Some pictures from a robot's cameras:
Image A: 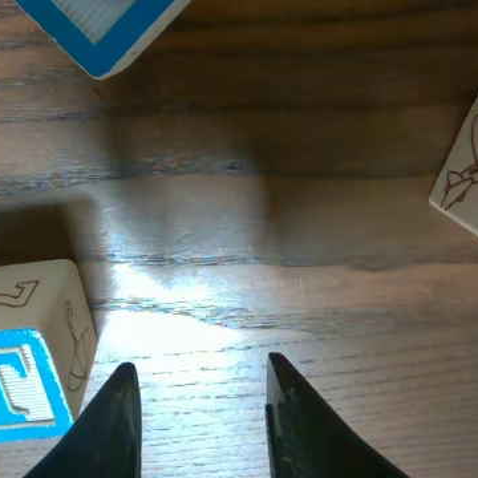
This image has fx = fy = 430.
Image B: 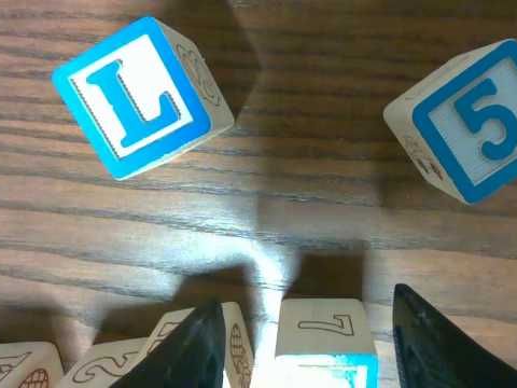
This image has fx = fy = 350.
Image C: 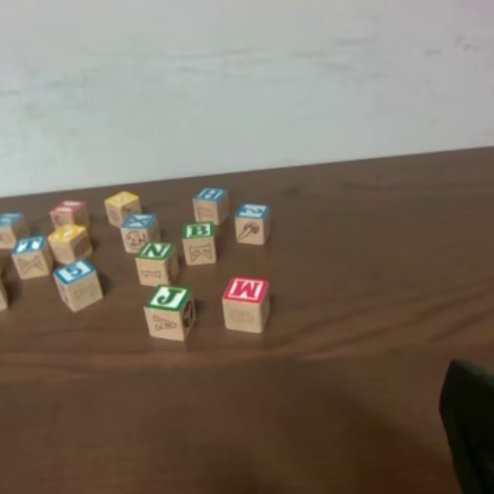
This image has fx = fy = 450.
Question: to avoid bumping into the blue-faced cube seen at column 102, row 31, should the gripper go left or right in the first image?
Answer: right

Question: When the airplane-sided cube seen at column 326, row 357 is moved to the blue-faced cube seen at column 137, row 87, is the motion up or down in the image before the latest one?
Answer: up

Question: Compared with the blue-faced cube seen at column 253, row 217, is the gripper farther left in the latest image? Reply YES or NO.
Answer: YES

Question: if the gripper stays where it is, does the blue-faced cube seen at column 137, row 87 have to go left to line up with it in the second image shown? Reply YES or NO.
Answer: NO

